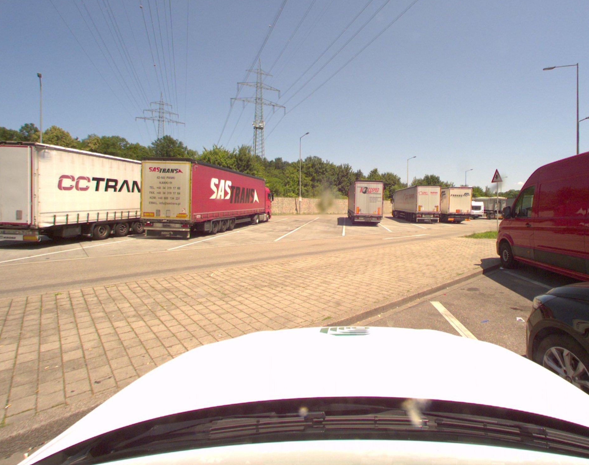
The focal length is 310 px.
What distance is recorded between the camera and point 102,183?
1599cm

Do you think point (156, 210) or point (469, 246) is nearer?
point (469, 246)

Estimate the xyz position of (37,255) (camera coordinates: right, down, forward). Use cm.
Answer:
(-871, 74, 1216)

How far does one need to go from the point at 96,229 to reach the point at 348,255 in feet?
41.5

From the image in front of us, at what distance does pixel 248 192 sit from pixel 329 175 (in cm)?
3549

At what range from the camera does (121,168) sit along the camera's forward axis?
672 inches

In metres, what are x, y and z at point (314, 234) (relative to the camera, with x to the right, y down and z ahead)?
(1.41, 0.09, 19.64)

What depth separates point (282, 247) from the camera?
12.8m

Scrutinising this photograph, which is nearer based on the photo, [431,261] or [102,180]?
[431,261]

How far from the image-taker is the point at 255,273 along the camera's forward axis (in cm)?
705

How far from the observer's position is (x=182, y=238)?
56.0ft

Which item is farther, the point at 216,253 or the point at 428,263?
the point at 216,253

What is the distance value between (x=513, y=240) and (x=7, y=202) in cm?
1728

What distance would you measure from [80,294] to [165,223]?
12.2 meters

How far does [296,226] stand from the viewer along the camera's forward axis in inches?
977

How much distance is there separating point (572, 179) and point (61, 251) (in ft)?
52.1

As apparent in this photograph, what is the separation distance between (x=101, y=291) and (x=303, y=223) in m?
23.8

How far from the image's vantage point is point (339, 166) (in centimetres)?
6087

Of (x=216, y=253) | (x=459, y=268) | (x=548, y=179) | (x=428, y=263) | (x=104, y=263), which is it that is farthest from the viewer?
(x=216, y=253)

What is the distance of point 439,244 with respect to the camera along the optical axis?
447 inches

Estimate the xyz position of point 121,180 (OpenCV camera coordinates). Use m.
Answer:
(-8.71, -2.72, 17.15)

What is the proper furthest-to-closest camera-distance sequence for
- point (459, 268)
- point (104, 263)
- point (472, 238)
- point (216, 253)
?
point (472, 238), point (216, 253), point (104, 263), point (459, 268)

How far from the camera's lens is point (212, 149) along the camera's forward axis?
46262 millimetres
